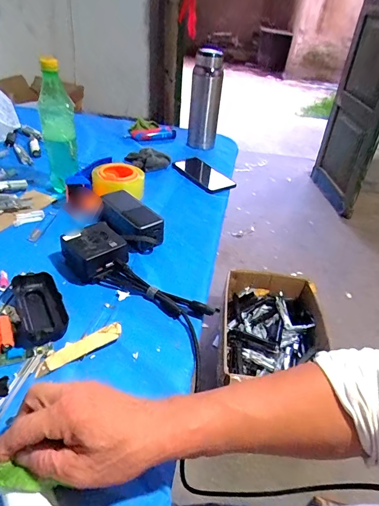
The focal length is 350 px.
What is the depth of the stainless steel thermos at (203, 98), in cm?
95.6
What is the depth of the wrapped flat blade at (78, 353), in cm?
41.5
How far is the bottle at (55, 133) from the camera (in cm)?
67.2
